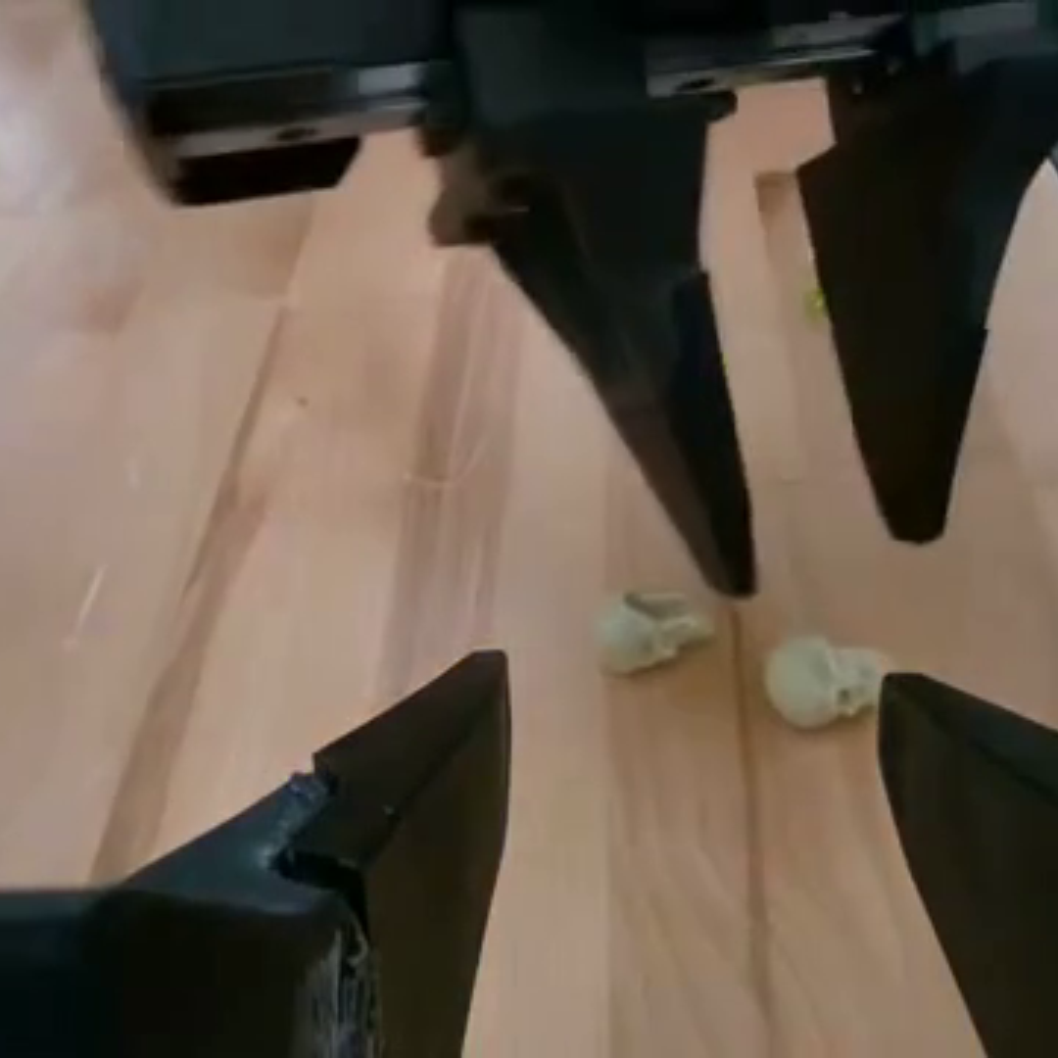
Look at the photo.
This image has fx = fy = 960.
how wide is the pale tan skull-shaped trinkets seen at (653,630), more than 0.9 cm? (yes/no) Yes
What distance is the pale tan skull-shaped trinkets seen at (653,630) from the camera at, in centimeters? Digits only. 19.3
